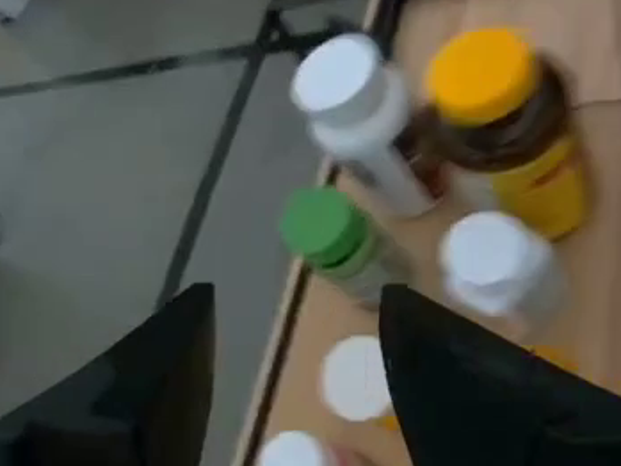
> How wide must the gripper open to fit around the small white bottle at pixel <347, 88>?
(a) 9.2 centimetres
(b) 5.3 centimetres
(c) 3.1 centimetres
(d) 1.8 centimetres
(b) 5.3 centimetres
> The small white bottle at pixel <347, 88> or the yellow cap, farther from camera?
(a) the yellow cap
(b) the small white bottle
(b) the small white bottle
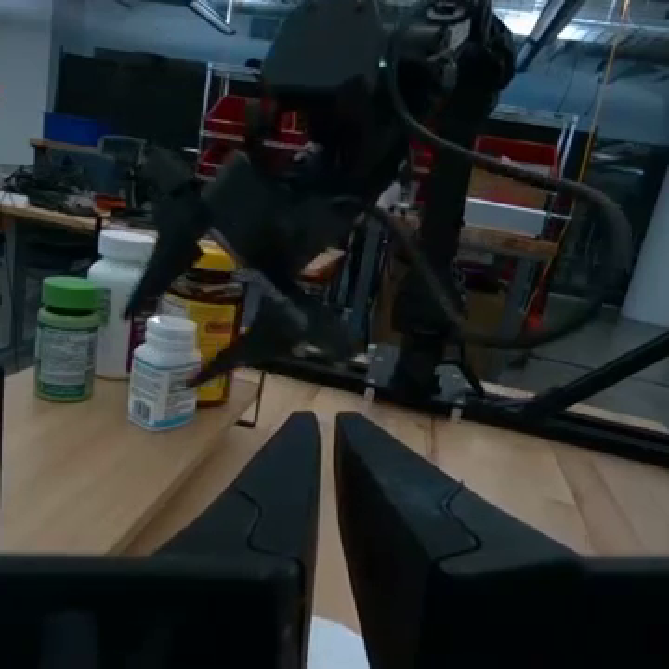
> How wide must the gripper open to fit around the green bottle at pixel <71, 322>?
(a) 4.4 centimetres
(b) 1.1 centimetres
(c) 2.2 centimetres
(a) 4.4 centimetres
